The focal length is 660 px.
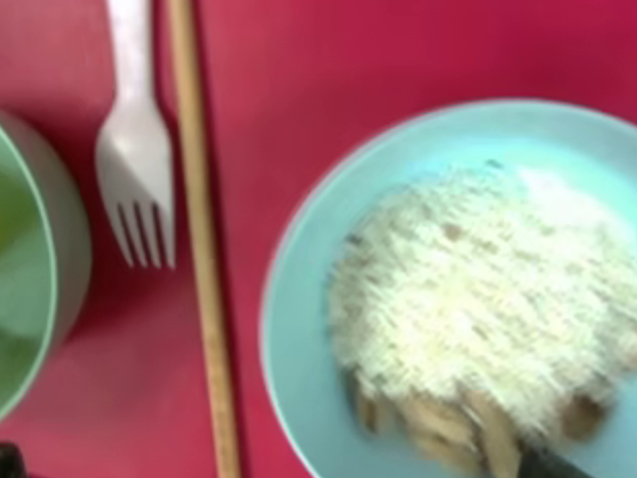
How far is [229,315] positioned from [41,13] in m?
0.120

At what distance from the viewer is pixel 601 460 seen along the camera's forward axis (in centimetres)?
19.7

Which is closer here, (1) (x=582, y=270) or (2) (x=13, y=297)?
(1) (x=582, y=270)

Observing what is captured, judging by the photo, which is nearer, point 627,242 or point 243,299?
point 627,242

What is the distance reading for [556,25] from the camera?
0.638 ft

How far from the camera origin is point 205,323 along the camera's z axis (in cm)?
21.9

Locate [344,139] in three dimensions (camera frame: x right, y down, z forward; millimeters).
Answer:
(7, -31, 208)

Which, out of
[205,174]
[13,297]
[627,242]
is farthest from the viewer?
[13,297]

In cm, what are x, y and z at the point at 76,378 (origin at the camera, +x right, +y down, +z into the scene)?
(-8.8, 5.1, 23.5)

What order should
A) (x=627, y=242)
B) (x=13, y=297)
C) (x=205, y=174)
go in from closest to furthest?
(x=627, y=242), (x=205, y=174), (x=13, y=297)

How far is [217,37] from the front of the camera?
0.682ft

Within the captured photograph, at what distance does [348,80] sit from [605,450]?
132 mm

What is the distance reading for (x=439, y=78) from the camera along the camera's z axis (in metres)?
0.201

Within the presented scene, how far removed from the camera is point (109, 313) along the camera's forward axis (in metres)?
0.229

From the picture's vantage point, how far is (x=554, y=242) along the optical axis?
195 millimetres

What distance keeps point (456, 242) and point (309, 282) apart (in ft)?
0.147

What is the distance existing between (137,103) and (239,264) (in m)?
0.062

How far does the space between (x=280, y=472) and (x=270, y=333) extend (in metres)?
0.070

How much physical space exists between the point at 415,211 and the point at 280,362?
2.35 inches

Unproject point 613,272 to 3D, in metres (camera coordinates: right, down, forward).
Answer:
(0.083, 0.009, 0.193)

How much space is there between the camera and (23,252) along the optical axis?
0.229m

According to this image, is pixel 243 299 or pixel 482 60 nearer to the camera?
pixel 482 60

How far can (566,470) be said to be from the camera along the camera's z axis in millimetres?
85
